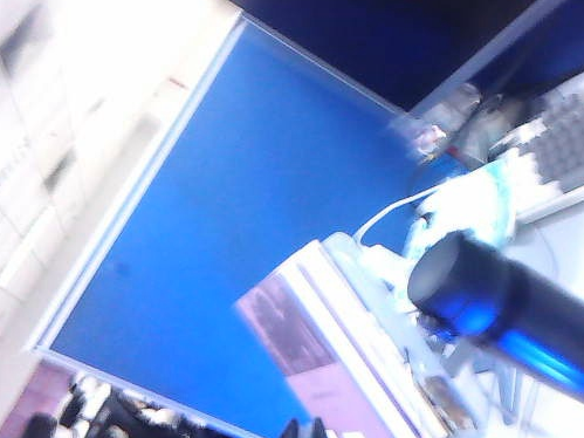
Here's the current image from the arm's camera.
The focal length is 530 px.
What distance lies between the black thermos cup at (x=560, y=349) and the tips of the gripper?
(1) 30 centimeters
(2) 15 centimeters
(1)
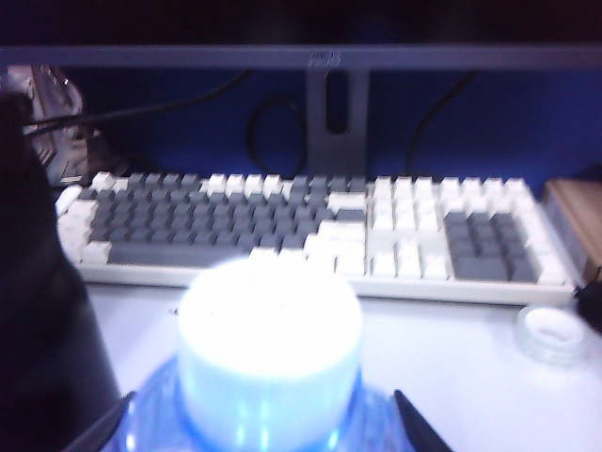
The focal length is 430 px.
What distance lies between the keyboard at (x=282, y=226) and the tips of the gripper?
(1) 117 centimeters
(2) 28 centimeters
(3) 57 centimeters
(2)
